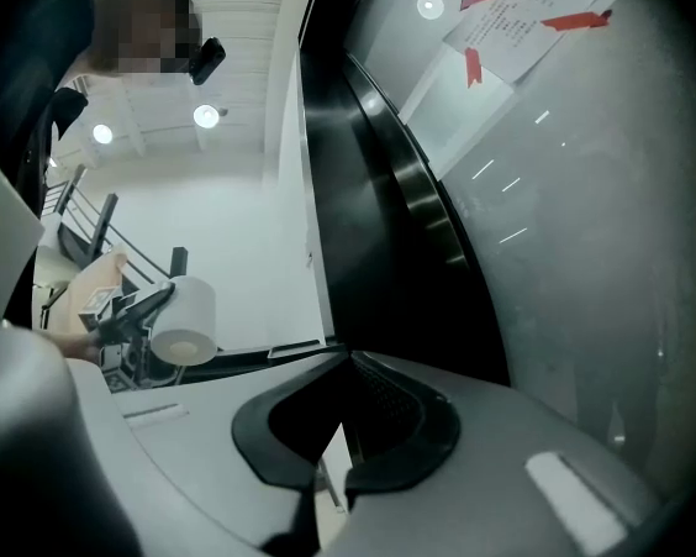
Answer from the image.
Depth-wise, which is further back, pixel 195,156 or the roll located at 188,319? Reply in plain English.
That would be pixel 195,156.

What distance is pixel 209,114 from the camera at? Reply in plain English.
Estimated at 2.53 m.

I wonder if pixel 216,214 is further away from the camera than pixel 385,215.
yes

distance camera pixel 242,347
Reply in plain English.
That's 2.92 m.

i need the depth for pixel 268,269
Reply in plain English.
It's 3.36 m away.

